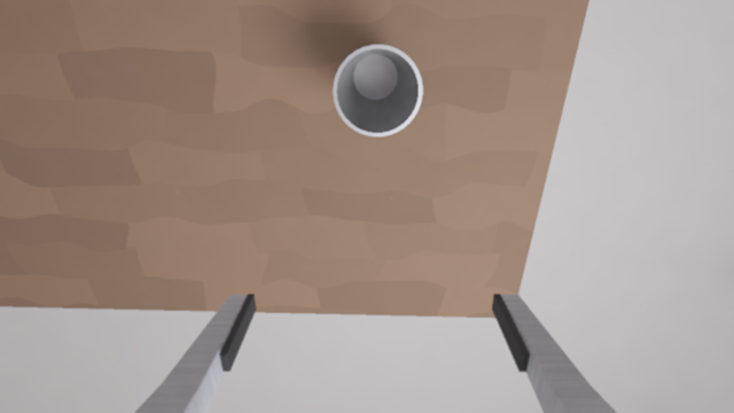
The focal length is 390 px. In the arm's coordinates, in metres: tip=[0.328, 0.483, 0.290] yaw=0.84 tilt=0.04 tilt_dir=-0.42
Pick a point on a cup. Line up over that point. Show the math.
Cup: pixel (377, 90)
Where the gripper would land: (368, 98)
Error right in the picture ≈ 0.010 m
Error up in the picture ≈ 0.008 m
Picture right, in the arm's axes = (cos(yaw), sin(yaw)) = (cos(0.84), sin(0.84)) = (0.667, 0.745)
Picture up, in the arm's axes = (-sin(yaw), cos(yaw)) = (-0.745, 0.667)
Move = error right × picture right + error up × picture up = 0.010 × (0.667, 0.745) + 0.008 × (-0.745, 0.667) = (0.001, 0.013) m
Goal = tip + move = (0.328, 0.483) + (0.001, 0.013) = (0.329, 0.496) m
Distance to move = √(0.001² + 0.013²) = 0.013 m
Lined up to begin with (within 0.02 m)? 0.013 < 0.02, so yes
